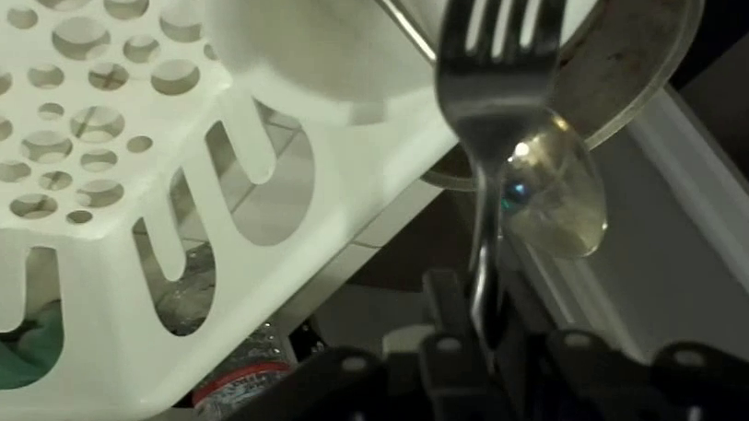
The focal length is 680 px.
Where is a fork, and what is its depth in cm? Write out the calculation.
Location: (495, 85)
Edge pixels: (438, 102), (548, 121)
Apparent span = √((548 - 438)² + (121 - 102)²) = 112 px
Actual span ≈ 2.5 cm
Depth = focal length × actual span / apparent span = 680 × 2.5 / 112 = 15.2 cm
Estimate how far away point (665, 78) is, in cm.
36.1
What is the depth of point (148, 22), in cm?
29.3
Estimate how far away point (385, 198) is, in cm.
26.8
